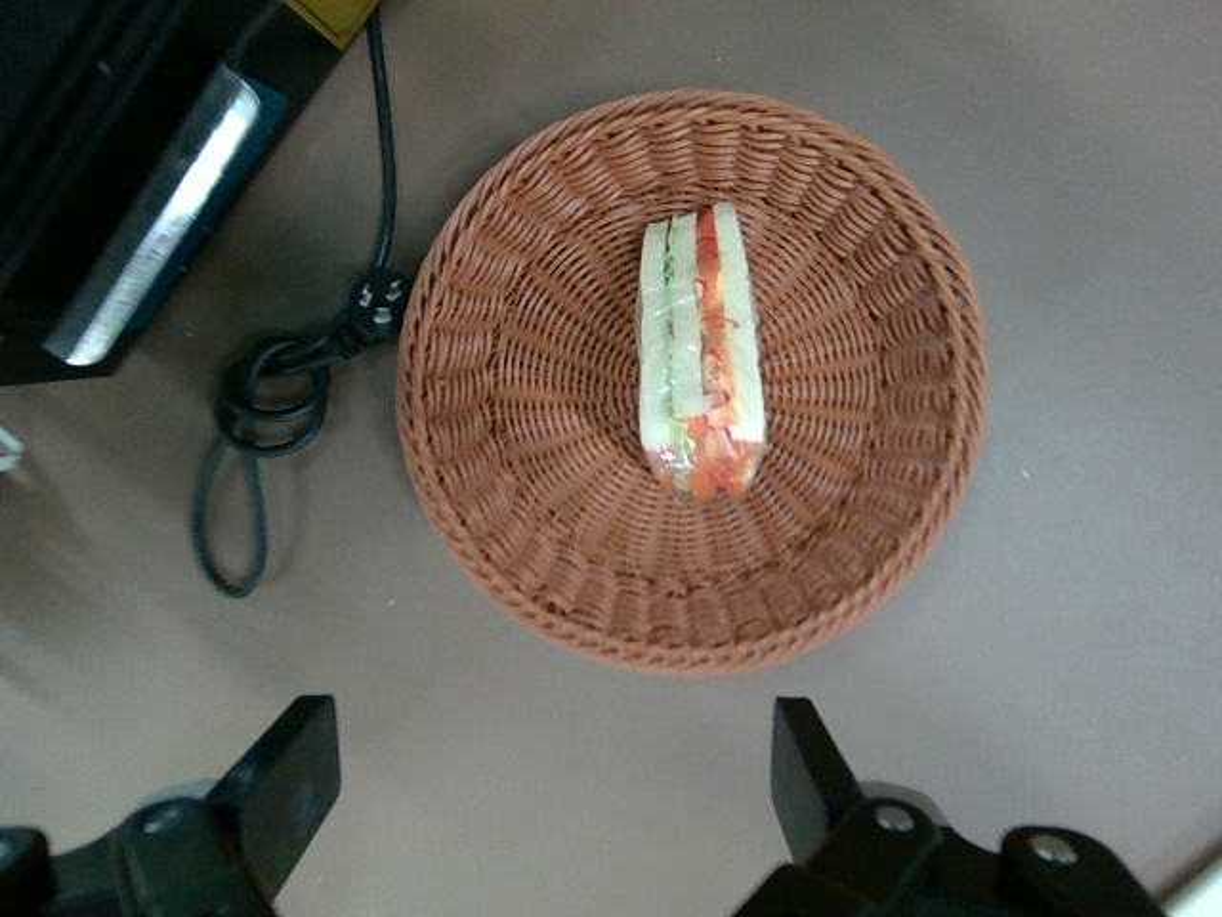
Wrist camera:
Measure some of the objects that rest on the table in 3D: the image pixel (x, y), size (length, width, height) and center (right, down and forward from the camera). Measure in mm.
1. black power cable: [256, 428]; [320, 83, 31]; [-160, -75, 414] mm

